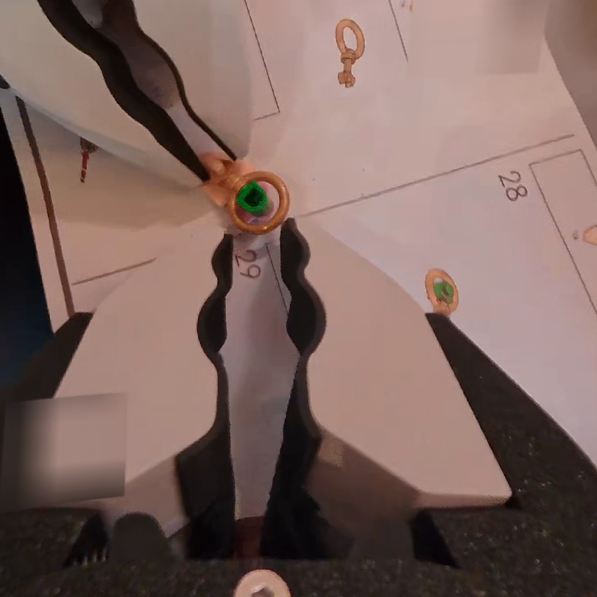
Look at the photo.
Input: If I'm looking through this camera, how far away is the spot at pixel <279, 287>? Round it. Reply in plain English.
Output: 15 cm, roughly.
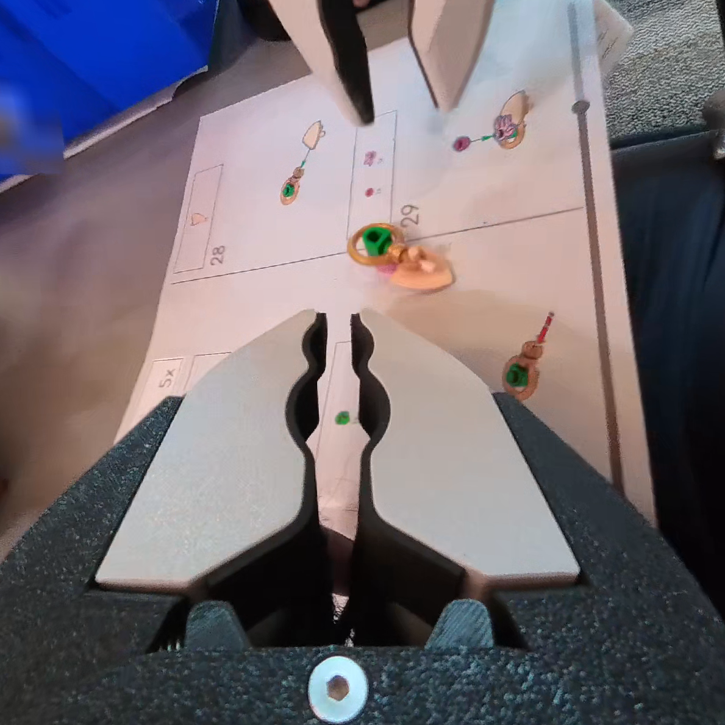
Input: If I'm looking through this camera, how far away is the spot at pixel <435, 474>? Round it. Reply in plain English.
Output: 8 cm, roughly.
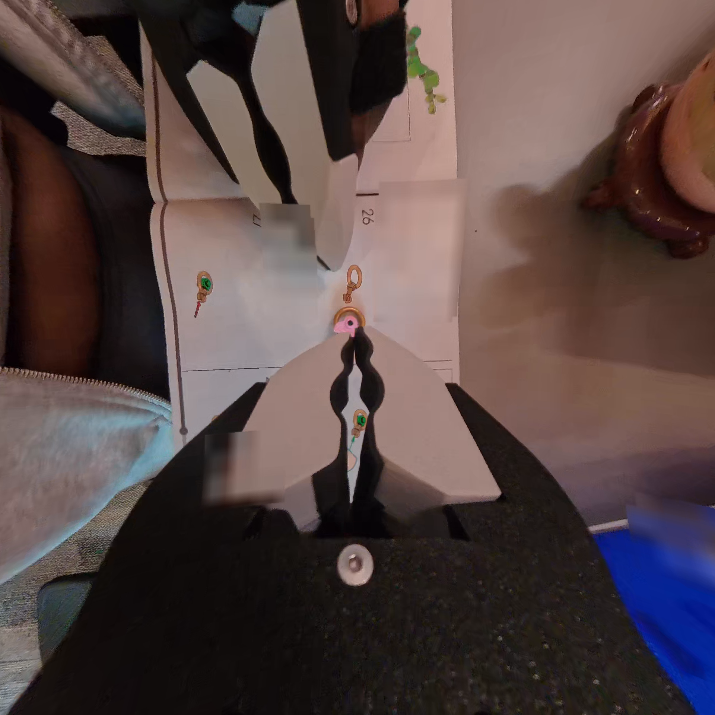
Input: If I'm looking through this camera, how far away is the spot at pixel <323, 350>? Round it. Reply in plain English.
Output: 11 cm, roughly.
